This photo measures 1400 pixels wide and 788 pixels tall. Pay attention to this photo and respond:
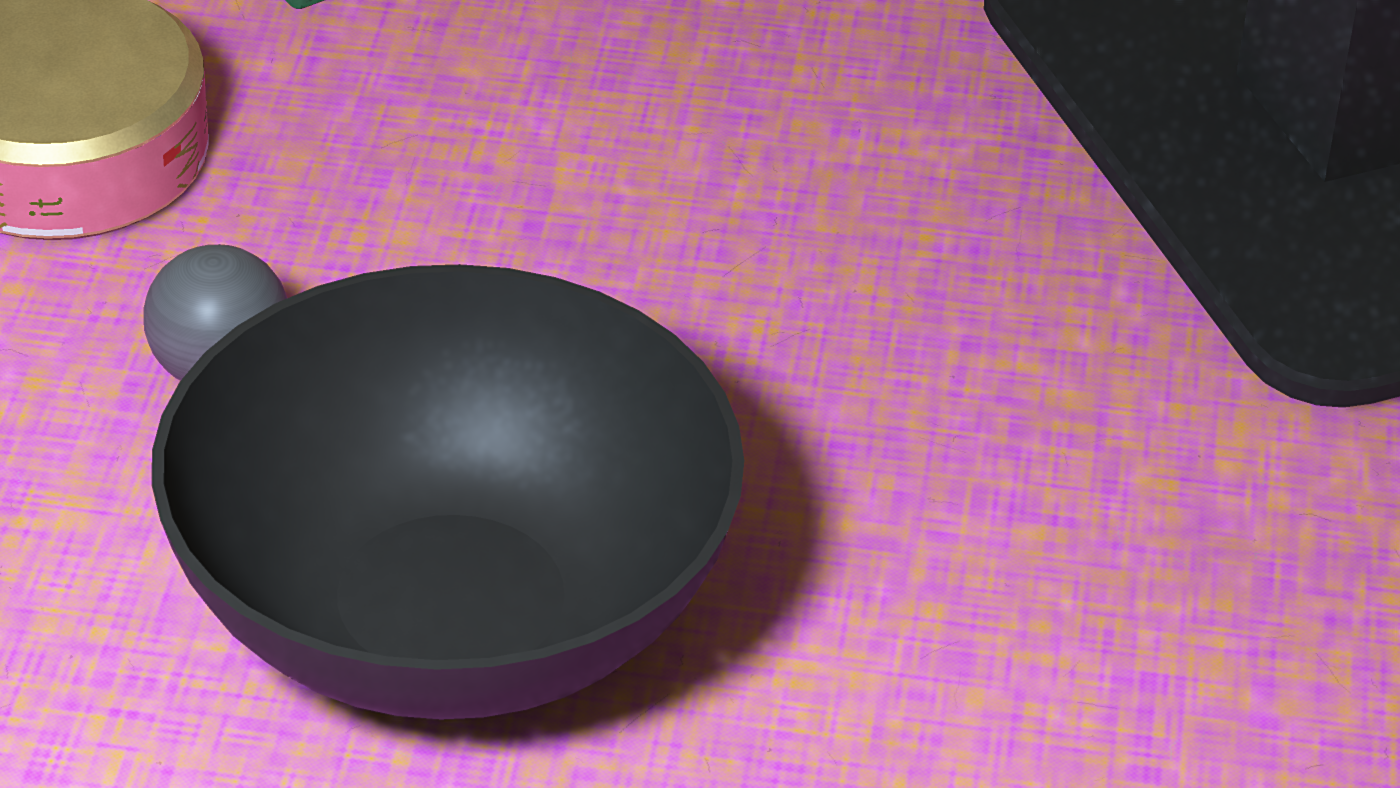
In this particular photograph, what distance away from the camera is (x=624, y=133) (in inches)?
45.00

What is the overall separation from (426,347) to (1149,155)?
0.782 feet

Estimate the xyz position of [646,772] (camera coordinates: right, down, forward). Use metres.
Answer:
(-0.013, 0.094, 0.953)

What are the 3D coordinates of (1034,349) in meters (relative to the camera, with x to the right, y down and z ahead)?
(0.094, -0.012, 1.077)

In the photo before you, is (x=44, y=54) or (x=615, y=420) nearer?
(x=615, y=420)

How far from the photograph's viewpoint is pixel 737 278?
1095 mm

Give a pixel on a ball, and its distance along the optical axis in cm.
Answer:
[204, 302], 102.5 cm

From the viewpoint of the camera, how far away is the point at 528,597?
99.2cm

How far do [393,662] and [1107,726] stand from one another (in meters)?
0.188

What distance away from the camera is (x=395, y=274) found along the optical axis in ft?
3.313

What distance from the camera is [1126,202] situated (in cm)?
112.2

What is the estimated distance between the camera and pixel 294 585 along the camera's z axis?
0.990 m

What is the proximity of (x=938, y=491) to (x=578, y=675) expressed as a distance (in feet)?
0.489

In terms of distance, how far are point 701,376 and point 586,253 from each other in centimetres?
12.7

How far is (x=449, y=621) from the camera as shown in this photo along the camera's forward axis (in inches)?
38.76

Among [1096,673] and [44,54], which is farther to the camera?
[44,54]

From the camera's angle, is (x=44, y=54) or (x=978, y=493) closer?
(x=978, y=493)

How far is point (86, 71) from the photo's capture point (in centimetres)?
109.9
